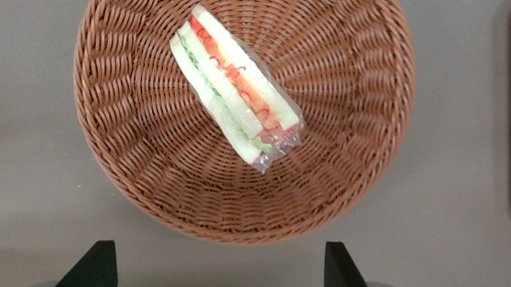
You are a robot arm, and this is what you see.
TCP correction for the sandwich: 1mm to the right / 62mm up
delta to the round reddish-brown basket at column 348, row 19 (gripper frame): 103mm to the right / 128mm up / 183mm forward
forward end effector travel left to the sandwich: 104mm
